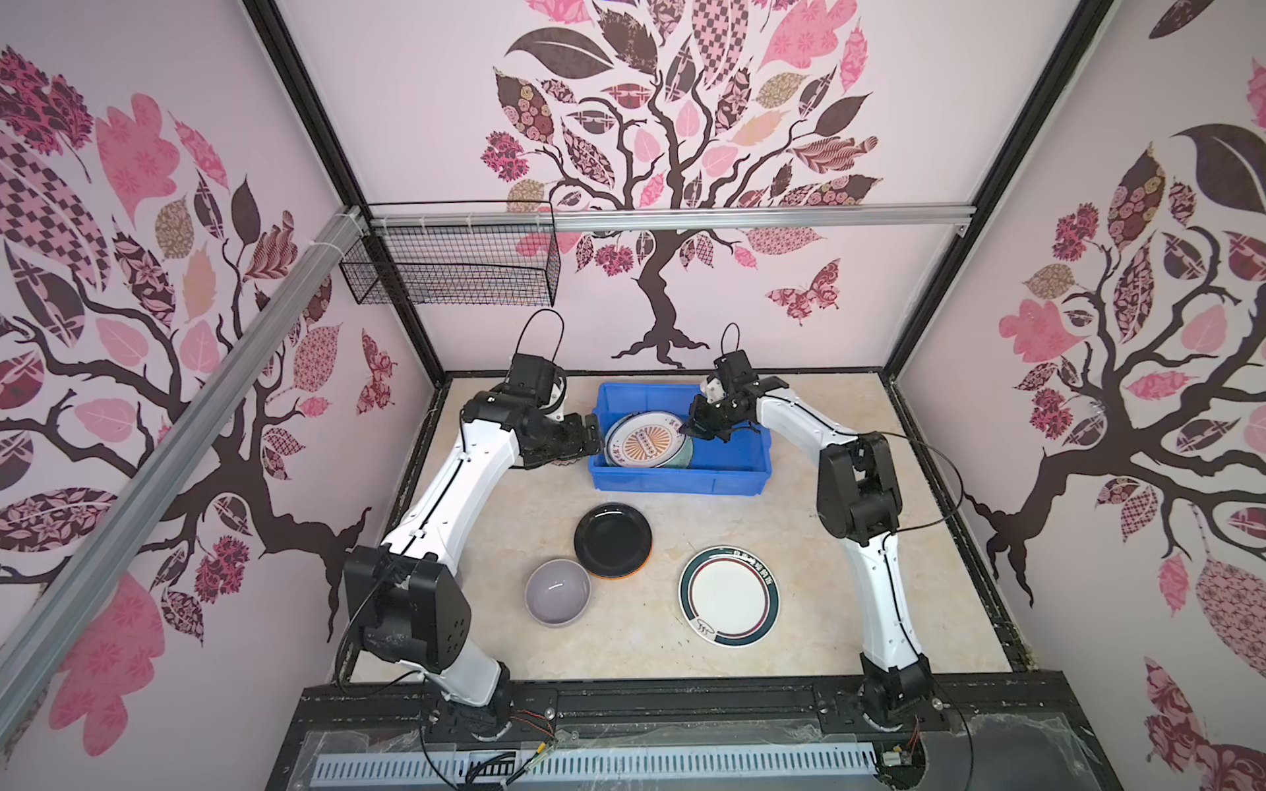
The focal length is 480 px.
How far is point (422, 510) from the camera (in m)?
0.475
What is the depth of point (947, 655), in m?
0.832
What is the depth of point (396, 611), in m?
0.464
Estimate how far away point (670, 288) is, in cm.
110.0
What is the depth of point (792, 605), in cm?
86.9
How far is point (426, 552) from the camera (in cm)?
44.6
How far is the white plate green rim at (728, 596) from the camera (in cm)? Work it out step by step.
Endpoints: (691, 633), (765, 559)
Physical span: about 19.1 cm
Apparent span = sqrt((765 - 691)^2 + (633 - 559)^2) = 105 px
Depth = focal length * physical span / apparent span = 480 * 19.1 / 105 = 87.3 cm
